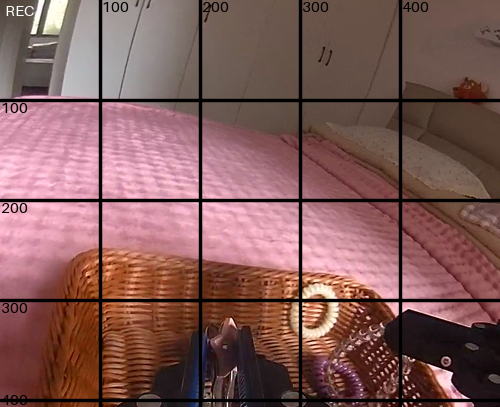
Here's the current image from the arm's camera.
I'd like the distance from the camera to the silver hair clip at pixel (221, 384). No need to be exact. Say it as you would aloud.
Ten centimetres
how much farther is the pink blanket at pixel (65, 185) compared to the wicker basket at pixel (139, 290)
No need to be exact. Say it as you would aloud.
Eighteen centimetres
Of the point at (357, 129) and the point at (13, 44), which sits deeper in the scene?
The point at (13, 44)
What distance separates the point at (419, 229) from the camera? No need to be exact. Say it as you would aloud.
Eighty-three centimetres
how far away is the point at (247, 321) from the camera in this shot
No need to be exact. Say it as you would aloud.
Twenty-seven centimetres
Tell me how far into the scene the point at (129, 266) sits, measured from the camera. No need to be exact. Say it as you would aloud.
Twenty-three centimetres
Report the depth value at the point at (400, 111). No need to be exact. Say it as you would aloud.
One hundred seventy-seven centimetres
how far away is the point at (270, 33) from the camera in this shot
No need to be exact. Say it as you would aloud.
One hundred eighty-nine centimetres
